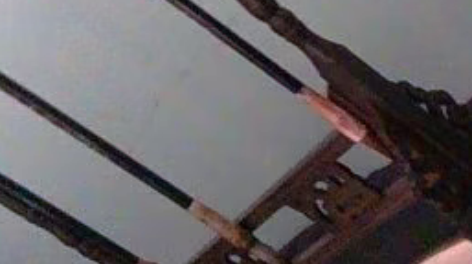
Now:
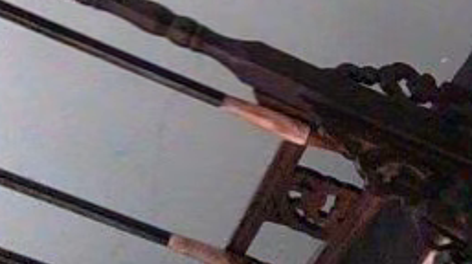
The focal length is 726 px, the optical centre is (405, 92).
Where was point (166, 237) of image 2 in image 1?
[187, 202]
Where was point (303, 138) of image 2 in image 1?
[360, 136]
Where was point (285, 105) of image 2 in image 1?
[350, 104]
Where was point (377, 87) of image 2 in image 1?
[424, 106]
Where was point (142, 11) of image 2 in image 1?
out of view
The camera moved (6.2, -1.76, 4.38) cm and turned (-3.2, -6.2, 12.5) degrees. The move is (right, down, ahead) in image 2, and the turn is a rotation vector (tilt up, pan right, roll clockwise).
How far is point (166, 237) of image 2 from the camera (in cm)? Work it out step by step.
Match in image 1: (187, 202)
Lens distortion: small
Without the rotation = (187, 202) rotated by (3.2, 6.2, -12.5) degrees = (295, 194)
Parallax in x = 295 - 166 = 129 px
Pixels from centre = 295 - 405 = -110 px
Depth = (focal length * move right - pixels from centre * move ahead) / parallax = (726 * 6.2 - (-110) * 4.38) / 129 = (4501.2 - (-481.8)) / 129 = 4983 / 129 = 38.6 cm
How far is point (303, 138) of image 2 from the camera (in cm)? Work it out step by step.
Match in image 1: (360, 136)
Lens distortion: small
Without the rotation = (360, 136) rotated by (3.2, 6.2, -12.5) degrees = (444, 96)
Parallax in x = 444 - 303 = 141 px
Pixels from centre = 444 - 405 = 39 px
Depth = (focal length * move right - pixels from centre * move ahead) / parallax = (726 * 6.2 - 39 * 4.38) / 141 = (4501.2 - 170.82) / 141 = 4330.38 / 141 = 30.7 cm
